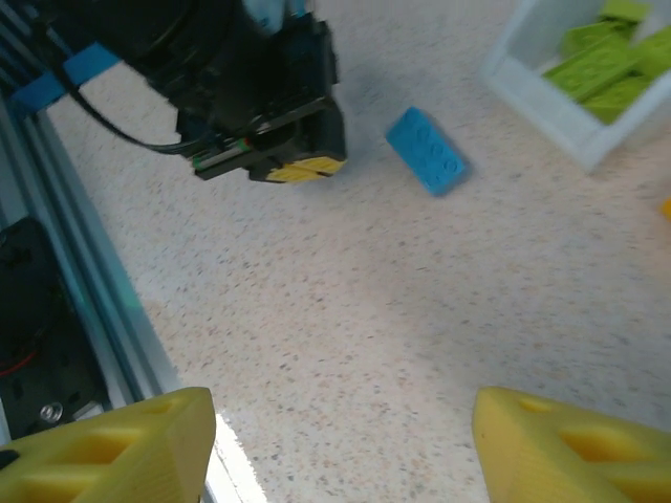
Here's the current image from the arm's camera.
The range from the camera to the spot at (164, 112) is 16.3 in.
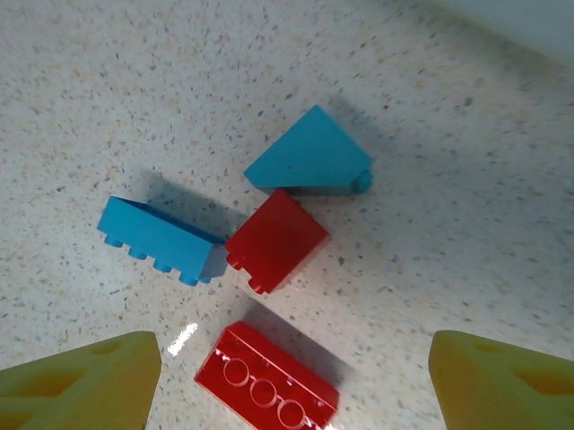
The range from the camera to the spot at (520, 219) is 6.7 in.
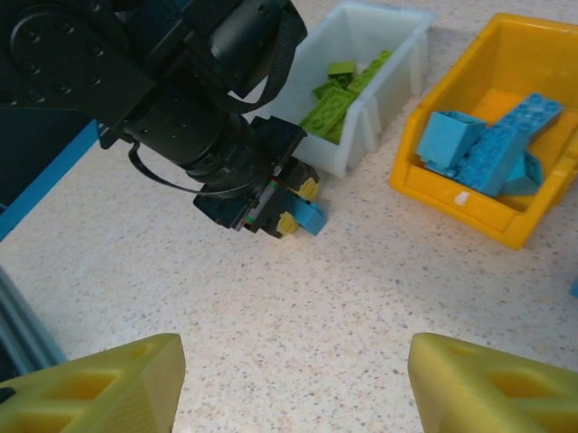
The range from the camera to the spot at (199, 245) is 15.8 in.
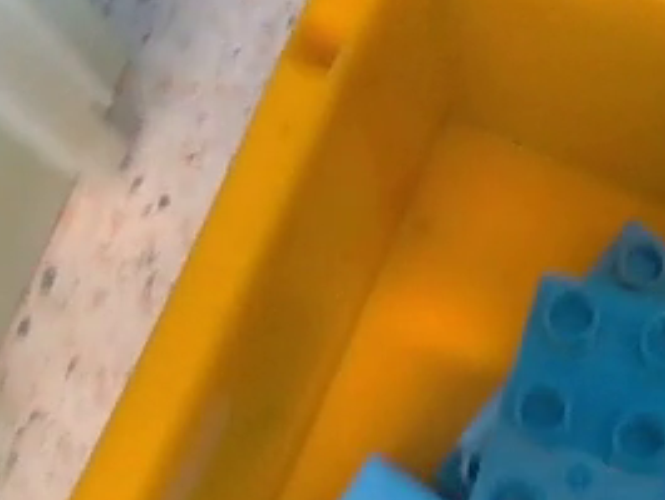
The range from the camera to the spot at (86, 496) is 5.1 in.
